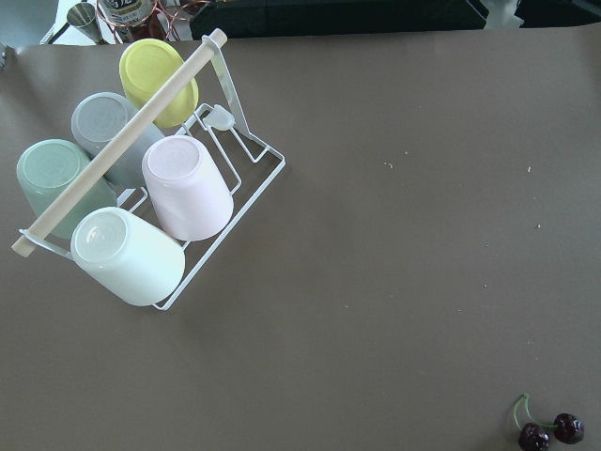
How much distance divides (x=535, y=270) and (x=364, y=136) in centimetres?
25.0

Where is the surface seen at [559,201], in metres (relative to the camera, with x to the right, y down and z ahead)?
(0.302, -0.031, 0.510)

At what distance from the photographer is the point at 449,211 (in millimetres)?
511

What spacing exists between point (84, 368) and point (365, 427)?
0.310m

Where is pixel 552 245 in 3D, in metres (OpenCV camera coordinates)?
(0.286, 0.020, 0.496)

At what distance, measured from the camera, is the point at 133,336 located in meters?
0.485

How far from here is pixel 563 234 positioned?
49.9cm

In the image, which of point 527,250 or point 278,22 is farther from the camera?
point 278,22

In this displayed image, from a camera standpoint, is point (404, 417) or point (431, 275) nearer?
point (404, 417)

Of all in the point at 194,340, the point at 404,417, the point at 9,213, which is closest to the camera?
the point at 404,417

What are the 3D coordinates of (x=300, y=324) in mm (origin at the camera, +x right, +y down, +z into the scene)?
(0, 107, 482)

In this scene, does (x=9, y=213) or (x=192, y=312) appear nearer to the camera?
(x=192, y=312)

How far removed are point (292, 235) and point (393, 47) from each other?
0.942ft

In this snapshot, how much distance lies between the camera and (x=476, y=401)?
45.3 centimetres

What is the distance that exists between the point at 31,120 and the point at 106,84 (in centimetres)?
10.6

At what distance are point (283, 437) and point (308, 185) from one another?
0.279 meters

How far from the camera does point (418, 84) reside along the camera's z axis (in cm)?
55.9

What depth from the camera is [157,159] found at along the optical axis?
0.365m

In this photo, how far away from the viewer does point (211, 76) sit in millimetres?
576

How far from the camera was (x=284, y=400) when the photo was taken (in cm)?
46.1

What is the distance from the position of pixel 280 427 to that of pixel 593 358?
13.36 inches

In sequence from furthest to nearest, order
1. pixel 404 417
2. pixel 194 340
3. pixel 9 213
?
pixel 9 213, pixel 194 340, pixel 404 417

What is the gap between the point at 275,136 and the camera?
0.546 m
